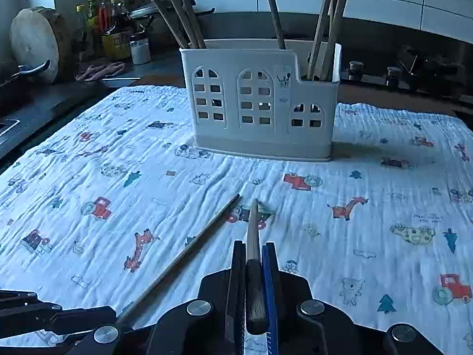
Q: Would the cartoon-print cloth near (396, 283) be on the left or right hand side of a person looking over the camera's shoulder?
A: right
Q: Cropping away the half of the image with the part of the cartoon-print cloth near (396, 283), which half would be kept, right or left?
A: left
